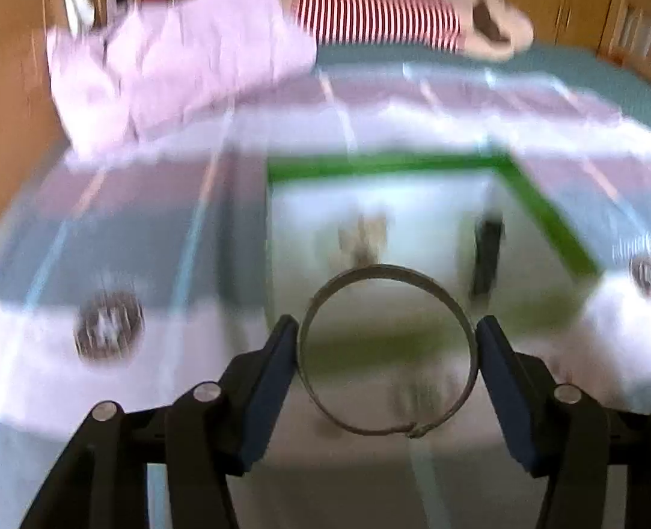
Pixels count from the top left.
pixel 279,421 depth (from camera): 261 mm
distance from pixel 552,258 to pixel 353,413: 244 mm
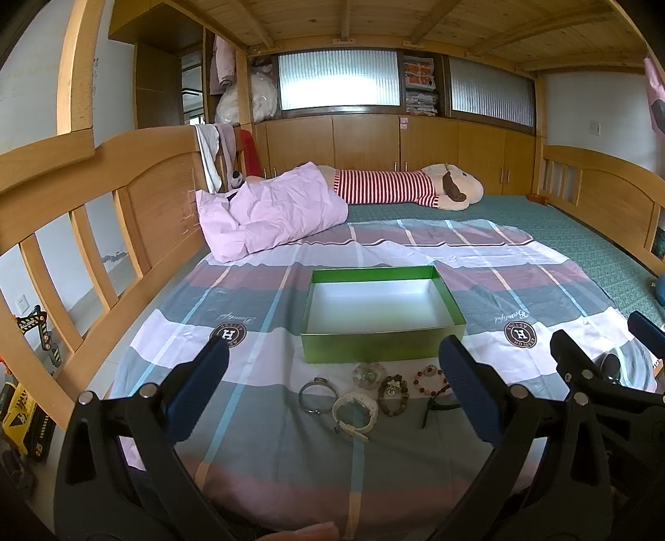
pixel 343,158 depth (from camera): 1380 mm
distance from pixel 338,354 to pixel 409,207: 970 mm
